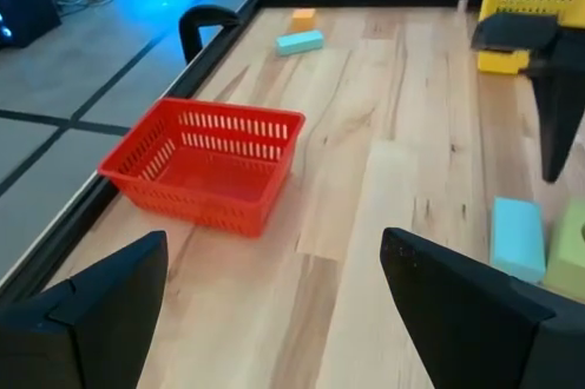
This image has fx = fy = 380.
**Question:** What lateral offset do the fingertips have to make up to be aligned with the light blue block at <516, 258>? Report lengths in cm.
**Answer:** Right by 17.5 cm

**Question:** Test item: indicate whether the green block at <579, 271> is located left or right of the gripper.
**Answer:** Right

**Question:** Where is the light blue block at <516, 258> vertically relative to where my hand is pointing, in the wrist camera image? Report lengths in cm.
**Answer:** Down by 8.0 cm

